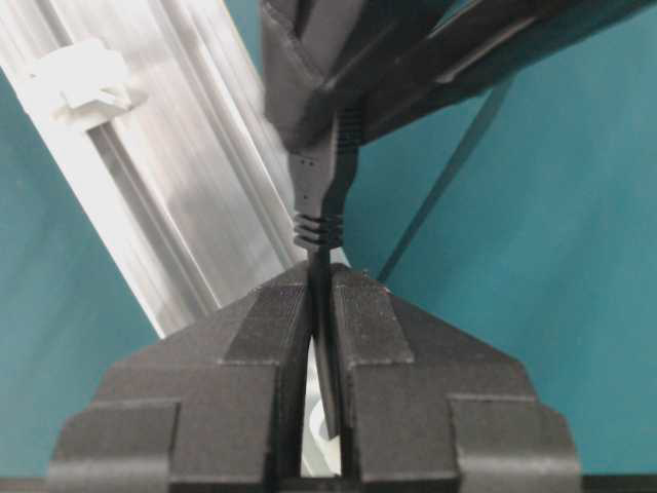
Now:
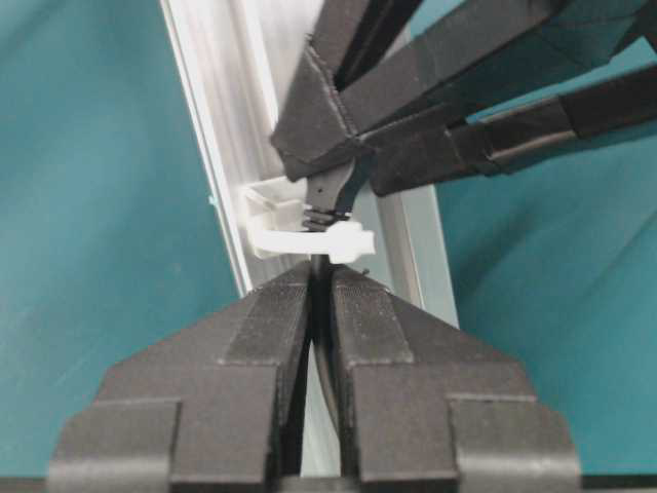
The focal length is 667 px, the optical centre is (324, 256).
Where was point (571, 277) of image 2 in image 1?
[437, 132]
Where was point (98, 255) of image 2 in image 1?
out of view
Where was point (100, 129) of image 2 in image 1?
out of view
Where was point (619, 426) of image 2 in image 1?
[535, 280]
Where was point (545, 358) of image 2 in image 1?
[432, 223]
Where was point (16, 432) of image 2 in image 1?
out of view
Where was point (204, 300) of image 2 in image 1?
[41, 224]
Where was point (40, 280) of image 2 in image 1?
out of view
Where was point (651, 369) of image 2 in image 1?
[554, 214]
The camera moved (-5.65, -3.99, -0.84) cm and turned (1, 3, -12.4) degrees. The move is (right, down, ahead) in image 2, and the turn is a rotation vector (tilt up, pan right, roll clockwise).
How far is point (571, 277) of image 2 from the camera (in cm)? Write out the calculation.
In image 1: (437, 132)
Lens distortion: small
With the camera's turn undone = (437, 132) rotated by (-1, -3, 12.4) degrees = (424, 168)
Disparity in x = 424 − 571 = -147 px
Pixels from centre = 424 − 324 = 100 px
Depth = (focal length × move right − pixels from centre × move ahead) / disparity = (667 × (-5.65) − 100 × (-0.84)) / (-147) = (-3768.55 − (-84)) / (-147) = -3684.55 / (-147) = 25.1 cm
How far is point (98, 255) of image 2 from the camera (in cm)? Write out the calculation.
In image 1: out of view, so can't triangulate
Depth by eye ≈ 19.7 cm
